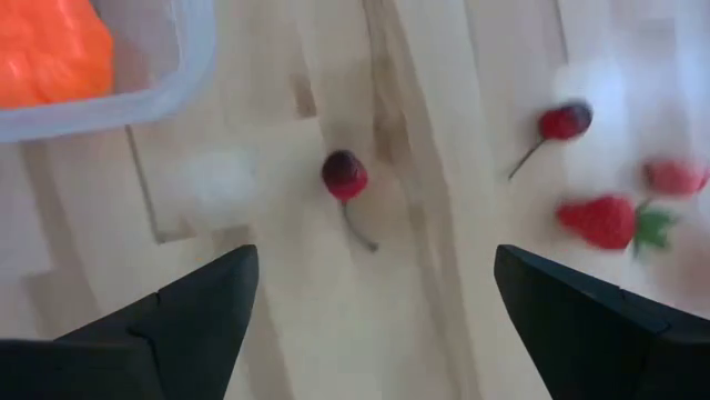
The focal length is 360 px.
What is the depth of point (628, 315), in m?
0.07
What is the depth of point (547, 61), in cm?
19.8
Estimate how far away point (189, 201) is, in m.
0.17
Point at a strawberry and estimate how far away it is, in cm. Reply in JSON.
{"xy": [612, 223], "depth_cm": 18.4}
